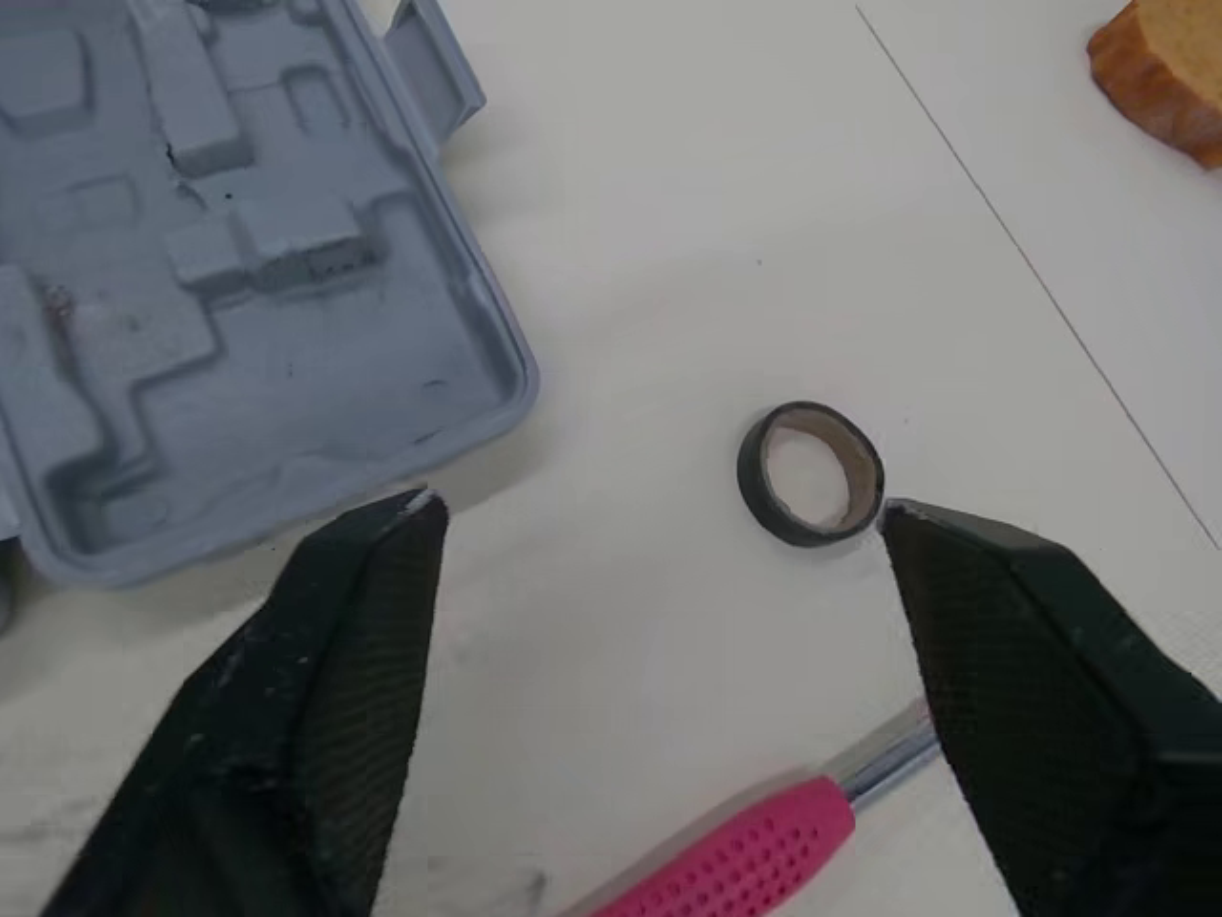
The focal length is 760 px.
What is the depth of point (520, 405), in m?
0.192
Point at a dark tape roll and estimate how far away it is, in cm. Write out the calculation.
Pixel: (808, 419)
Edge pixels: (757, 423), (862, 528)
Size in the image = √((862 - 757)² + (528 - 423)²) = 148 px
Real size ≈ 4.4 cm
Depth = focal length × real size / size in the image = 760 × 4.4 / 148 = 22.6 cm
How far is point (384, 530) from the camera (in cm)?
7.9
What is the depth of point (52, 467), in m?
0.170
